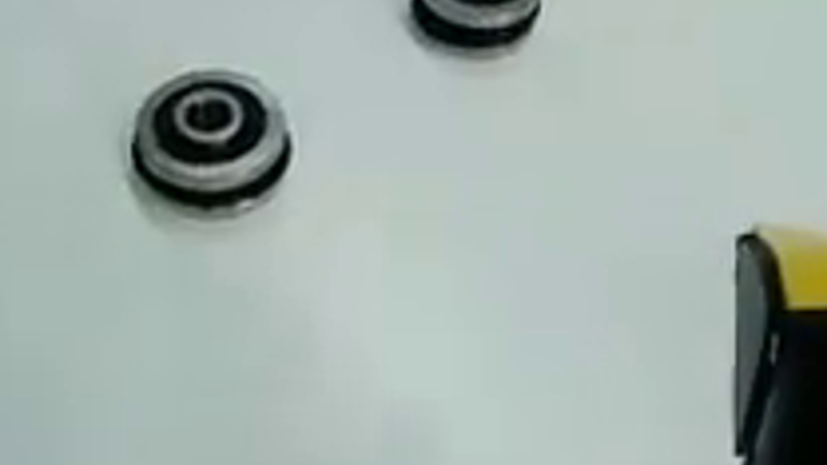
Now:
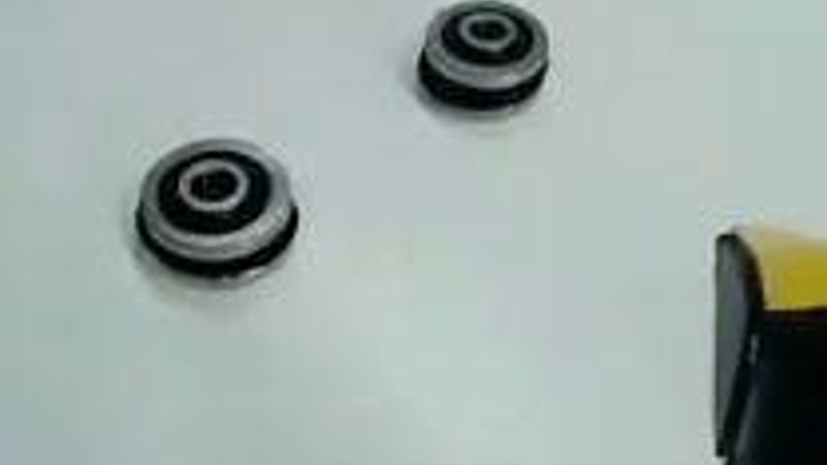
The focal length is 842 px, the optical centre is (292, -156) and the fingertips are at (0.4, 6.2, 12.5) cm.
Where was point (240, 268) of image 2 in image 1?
[234, 198]
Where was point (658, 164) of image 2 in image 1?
[650, 118]
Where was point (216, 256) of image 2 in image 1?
[210, 186]
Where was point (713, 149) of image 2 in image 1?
[704, 101]
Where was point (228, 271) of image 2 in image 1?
[221, 202]
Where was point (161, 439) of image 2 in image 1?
[153, 368]
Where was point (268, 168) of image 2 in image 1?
[263, 100]
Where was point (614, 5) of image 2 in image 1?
out of view
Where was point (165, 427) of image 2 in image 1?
[157, 356]
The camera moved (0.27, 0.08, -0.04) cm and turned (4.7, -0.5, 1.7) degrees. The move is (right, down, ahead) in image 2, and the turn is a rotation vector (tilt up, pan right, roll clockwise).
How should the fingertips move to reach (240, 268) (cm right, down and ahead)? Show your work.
In image 1: (234, 198)
Lens distortion: too large to triangulate
Depth ≈ 20.1 cm
Right of the camera ≈ -1.4 cm
Down from the camera ≈ 11.1 cm
Offset = (right, down, depth) − fingertips = (-1.4, 11.1, 20.1) − (0.4, 6.2, 12.5) = (-1.8, 4.9, 7.6) cm
Would closing now pinch that exact spot? no
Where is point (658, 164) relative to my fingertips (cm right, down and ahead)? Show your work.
In image 1: (650, 118)
Lens distortion: too large to triangulate
Depth ≈ 23.0 cm
Right of the camera ≈ 11.3 cm
Down from the camera ≈ 9.9 cm
Offset = (right, down, depth) − fingertips = (11.3, 9.9, 23.0) − (0.4, 6.2, 12.5) = (10.9, 3.7, 10.5) cm
Would closing now pinch that exact spot? no
